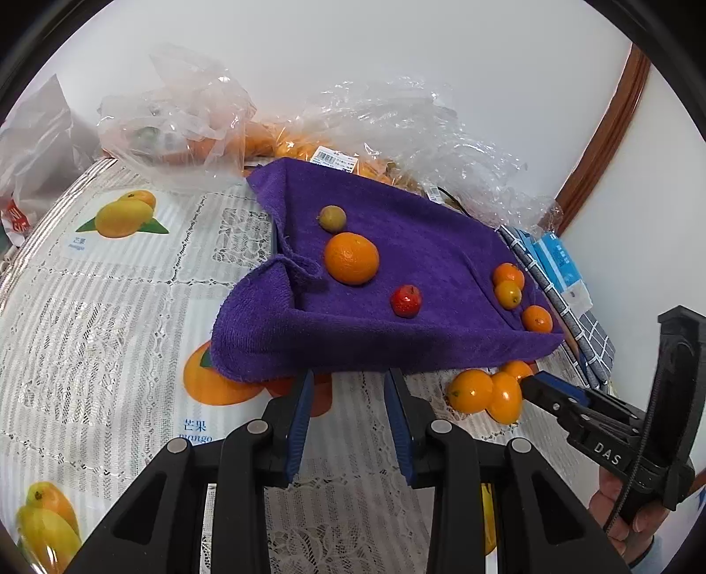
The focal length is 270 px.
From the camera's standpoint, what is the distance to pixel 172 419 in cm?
10.1

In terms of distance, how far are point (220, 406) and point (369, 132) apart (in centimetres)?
40.2

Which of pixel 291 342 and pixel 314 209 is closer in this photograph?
pixel 291 342

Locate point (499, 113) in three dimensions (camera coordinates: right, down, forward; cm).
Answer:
(30.0, -38.2, 37.4)

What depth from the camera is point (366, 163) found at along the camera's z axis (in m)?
0.333

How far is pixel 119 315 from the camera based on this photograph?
117mm

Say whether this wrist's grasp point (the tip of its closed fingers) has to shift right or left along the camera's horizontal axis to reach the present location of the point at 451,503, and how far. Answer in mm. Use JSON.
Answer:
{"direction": "right", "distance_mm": 23}

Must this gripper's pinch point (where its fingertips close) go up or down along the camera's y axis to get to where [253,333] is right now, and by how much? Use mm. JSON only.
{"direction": "up", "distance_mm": 22}

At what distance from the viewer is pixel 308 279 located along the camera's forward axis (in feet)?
0.509

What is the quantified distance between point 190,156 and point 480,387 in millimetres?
327

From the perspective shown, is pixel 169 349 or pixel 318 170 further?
pixel 318 170

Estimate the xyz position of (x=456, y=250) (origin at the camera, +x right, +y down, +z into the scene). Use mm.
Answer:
(133, -68, 312)

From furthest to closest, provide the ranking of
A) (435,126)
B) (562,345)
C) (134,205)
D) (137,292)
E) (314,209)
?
1. (435,126)
2. (562,345)
3. (314,209)
4. (134,205)
5. (137,292)

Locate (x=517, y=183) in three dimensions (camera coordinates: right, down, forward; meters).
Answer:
(0.406, -0.293, 0.510)

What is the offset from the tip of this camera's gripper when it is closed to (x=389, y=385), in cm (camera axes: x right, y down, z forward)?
(1.7, -0.3, -2.6)

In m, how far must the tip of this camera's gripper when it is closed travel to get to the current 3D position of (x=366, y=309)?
0.071

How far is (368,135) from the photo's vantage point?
35.1 cm

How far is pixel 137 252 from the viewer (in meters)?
0.147

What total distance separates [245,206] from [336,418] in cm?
19.8

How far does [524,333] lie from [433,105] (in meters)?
0.402

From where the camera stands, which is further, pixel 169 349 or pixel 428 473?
pixel 169 349

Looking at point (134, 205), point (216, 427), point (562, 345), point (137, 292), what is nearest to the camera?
point (216, 427)

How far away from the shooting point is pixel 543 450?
171 millimetres

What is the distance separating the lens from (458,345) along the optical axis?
0.169 metres

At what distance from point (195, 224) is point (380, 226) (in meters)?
0.187

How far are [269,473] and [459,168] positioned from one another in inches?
20.25

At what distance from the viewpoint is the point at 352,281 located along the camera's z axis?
0.192 metres
